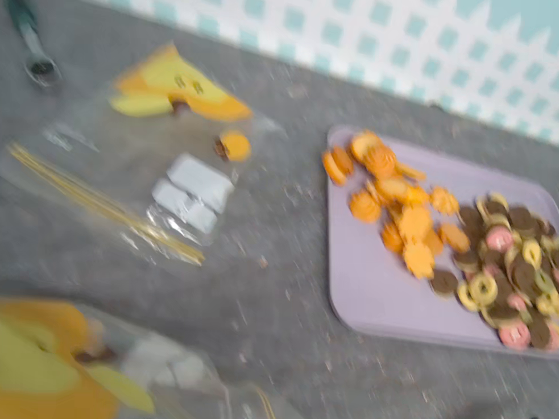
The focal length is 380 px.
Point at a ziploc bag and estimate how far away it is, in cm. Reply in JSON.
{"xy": [145, 160], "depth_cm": 39.0}
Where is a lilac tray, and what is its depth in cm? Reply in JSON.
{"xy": [384, 302], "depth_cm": 39.9}
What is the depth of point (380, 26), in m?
0.59
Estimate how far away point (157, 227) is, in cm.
35.4
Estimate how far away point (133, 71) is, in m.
0.45
